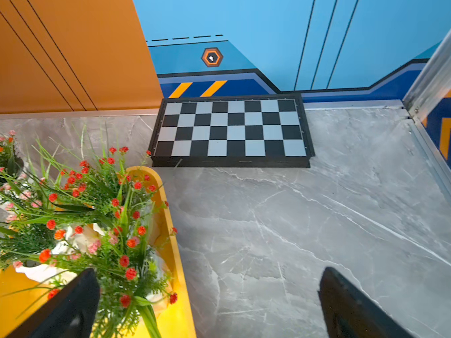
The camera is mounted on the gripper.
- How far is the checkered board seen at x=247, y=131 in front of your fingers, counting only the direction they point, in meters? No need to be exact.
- Looks like 0.36 m.
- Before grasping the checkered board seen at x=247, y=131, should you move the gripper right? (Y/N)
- Y
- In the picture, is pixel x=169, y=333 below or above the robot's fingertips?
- In the picture, pixel x=169, y=333 is below the robot's fingertips.
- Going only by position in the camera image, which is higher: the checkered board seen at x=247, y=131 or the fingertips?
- The checkered board seen at x=247, y=131 is higher in the camera image.
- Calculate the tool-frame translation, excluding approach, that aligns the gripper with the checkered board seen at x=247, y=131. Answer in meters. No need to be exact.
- It's 0.07 m to the right and 0.08 m down.
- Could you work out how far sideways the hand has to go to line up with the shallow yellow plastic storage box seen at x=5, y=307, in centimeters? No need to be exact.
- From here, 27 cm to the left.
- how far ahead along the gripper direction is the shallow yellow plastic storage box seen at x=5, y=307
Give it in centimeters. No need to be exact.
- I'd say 12 cm.
